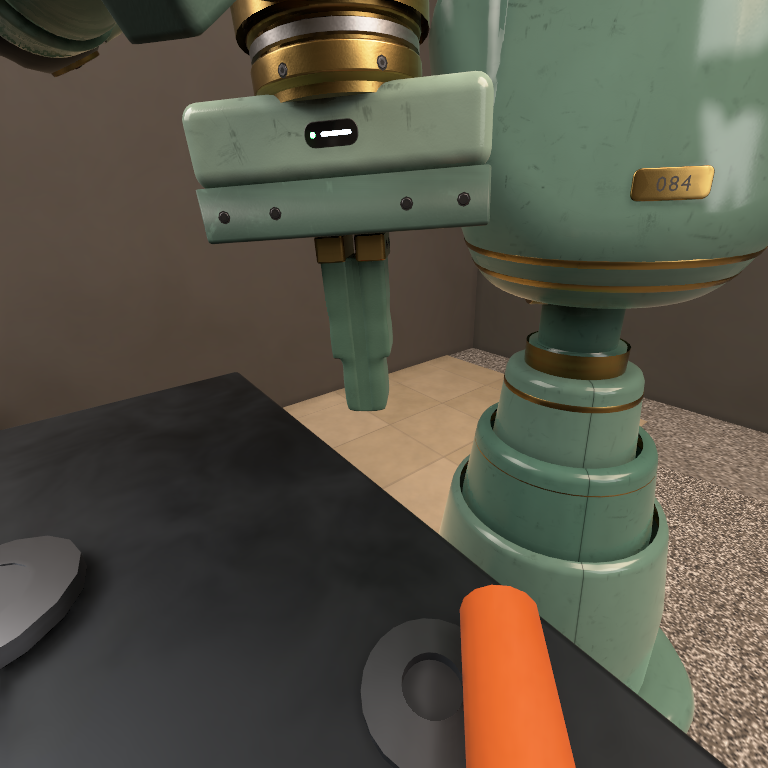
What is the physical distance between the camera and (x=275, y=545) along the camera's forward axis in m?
0.19

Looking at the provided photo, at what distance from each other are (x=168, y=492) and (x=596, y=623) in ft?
1.76

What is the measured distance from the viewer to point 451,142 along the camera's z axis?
0.13 m

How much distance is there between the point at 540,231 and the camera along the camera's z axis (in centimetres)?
35.8

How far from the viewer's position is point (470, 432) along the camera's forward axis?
180.8 cm

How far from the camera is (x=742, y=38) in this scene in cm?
28.4

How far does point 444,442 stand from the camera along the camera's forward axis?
1737mm

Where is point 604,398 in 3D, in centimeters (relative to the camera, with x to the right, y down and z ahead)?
(26.0, 1.7, 46.2)

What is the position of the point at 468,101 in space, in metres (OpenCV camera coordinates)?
(0.028, -0.093, 0.129)

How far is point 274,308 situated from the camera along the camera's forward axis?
1.92 meters

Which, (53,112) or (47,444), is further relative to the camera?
(53,112)

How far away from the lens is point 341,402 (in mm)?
2144

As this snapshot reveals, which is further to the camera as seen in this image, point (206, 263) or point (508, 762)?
point (206, 263)

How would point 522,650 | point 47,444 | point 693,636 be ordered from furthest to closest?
point 693,636, point 47,444, point 522,650

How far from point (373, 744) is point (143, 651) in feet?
0.29

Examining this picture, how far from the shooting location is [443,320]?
2.68 metres

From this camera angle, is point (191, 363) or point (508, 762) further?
point (191, 363)

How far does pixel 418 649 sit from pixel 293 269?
1952mm

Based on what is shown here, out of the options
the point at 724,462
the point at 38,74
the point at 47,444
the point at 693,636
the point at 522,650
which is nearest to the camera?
the point at 522,650

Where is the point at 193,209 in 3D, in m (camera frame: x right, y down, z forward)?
(-0.772, -0.707, 1.586)

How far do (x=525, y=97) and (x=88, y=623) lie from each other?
442mm

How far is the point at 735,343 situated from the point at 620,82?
78.20 inches

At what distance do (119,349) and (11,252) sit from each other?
1.443 ft
